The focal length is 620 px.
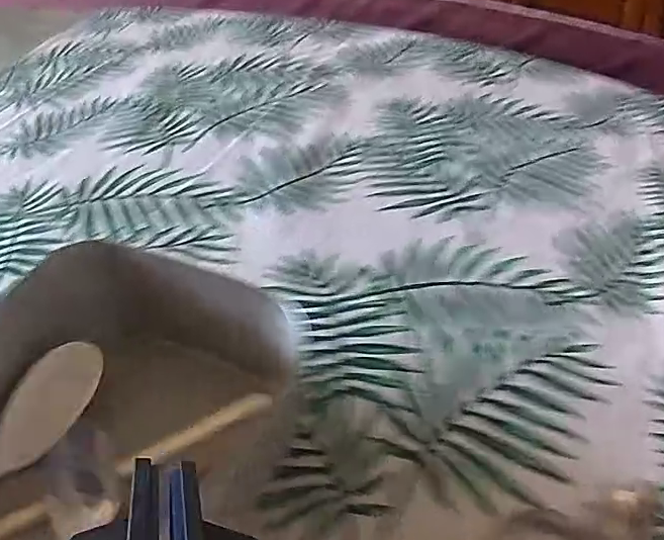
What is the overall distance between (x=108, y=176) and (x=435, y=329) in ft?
0.778

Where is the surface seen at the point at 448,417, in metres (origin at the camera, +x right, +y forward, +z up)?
(0.052, 0.260, -0.061)

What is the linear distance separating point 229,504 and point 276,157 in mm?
257

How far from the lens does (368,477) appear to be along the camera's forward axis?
9.31 inches

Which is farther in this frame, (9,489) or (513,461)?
(513,461)

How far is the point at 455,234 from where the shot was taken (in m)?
0.355

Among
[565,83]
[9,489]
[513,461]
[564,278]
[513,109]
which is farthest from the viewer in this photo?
[565,83]

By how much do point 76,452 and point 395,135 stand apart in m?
0.312

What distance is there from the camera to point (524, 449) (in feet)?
0.819

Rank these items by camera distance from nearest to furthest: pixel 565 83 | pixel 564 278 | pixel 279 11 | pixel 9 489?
1. pixel 9 489
2. pixel 564 278
3. pixel 565 83
4. pixel 279 11

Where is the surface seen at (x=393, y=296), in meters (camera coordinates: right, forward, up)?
(0.031, 0.314, -0.013)

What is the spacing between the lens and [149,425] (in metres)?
0.244

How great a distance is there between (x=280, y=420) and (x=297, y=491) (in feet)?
0.096

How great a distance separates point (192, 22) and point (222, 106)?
0.223 metres

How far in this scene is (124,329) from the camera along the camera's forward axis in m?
0.275

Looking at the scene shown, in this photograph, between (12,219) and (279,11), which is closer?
(12,219)

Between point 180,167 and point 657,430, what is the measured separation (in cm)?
32.3

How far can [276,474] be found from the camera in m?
0.234

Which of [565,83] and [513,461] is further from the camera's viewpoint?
[565,83]

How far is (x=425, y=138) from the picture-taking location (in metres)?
0.439

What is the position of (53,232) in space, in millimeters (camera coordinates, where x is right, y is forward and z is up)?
(-164, 344, 25)

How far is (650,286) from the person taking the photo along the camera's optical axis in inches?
13.08

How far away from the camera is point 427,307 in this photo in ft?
1.016
